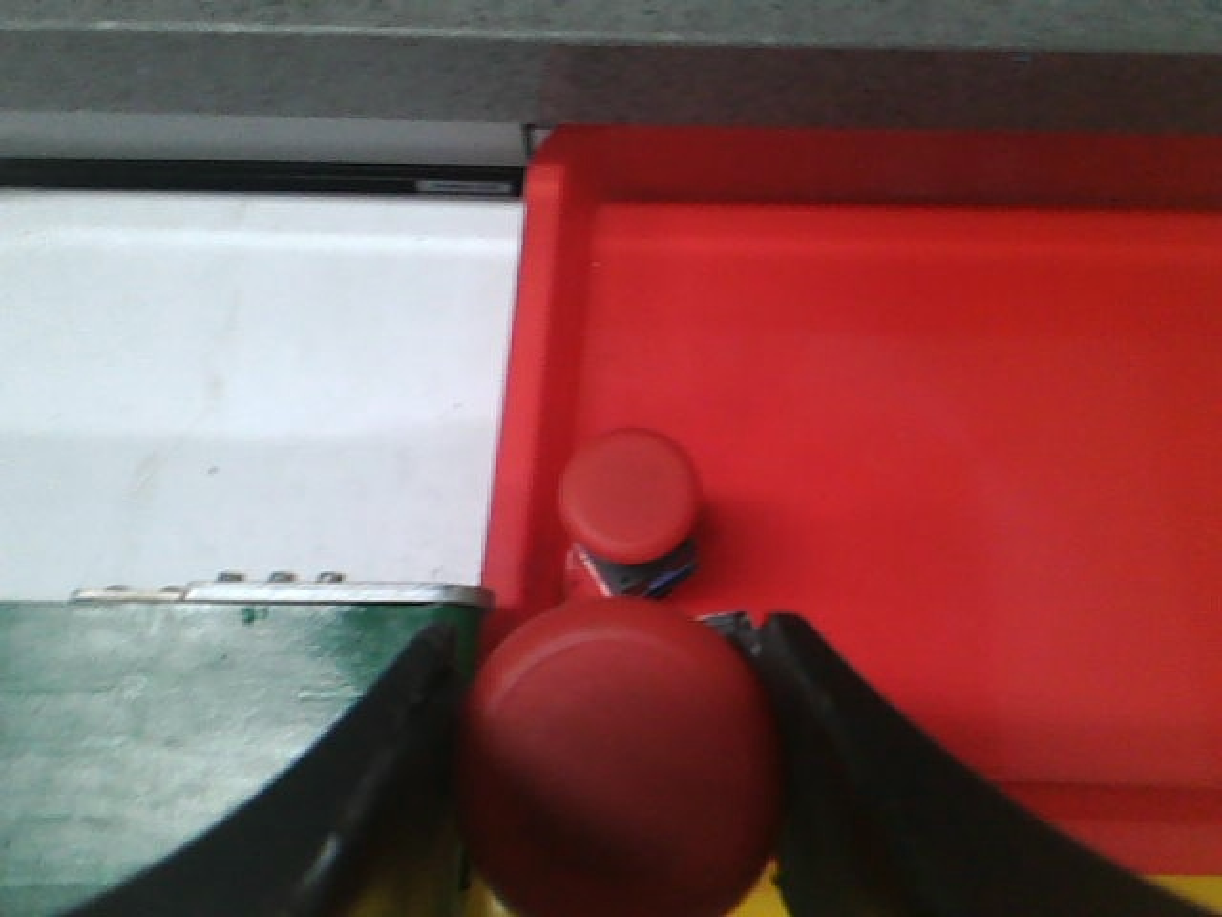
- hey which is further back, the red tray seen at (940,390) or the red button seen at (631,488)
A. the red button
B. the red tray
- B.
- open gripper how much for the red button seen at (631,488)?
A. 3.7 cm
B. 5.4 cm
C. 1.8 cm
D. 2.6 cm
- A.
